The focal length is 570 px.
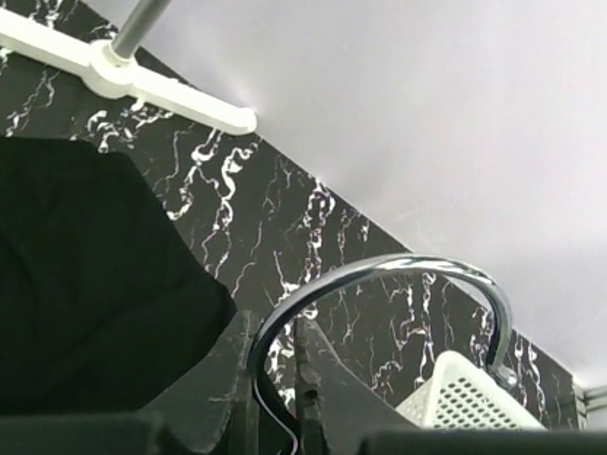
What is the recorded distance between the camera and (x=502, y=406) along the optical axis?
2.147 feet

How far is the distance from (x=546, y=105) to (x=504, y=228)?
0.201 m

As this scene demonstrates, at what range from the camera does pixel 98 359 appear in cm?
47.3

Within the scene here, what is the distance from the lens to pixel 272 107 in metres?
0.729

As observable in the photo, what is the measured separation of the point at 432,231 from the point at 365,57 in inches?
11.40

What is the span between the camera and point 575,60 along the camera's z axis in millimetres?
611

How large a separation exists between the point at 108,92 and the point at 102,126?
1.67 inches

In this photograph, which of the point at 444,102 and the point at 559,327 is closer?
the point at 444,102

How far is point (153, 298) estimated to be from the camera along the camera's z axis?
532 mm

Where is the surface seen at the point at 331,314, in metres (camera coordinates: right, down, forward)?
(0.034, 0.106, 0.687)

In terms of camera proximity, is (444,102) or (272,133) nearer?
(444,102)

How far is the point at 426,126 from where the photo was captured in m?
0.706

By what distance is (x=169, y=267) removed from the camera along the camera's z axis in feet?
1.824

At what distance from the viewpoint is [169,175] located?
0.628 meters

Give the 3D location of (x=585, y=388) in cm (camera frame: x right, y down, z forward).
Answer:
(52.0, 29.7, 103.8)

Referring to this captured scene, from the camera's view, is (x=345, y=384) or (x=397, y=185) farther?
(x=397, y=185)

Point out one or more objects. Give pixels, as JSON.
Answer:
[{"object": "hanger", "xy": [404, 264]}]

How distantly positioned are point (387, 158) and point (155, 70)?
0.311 m
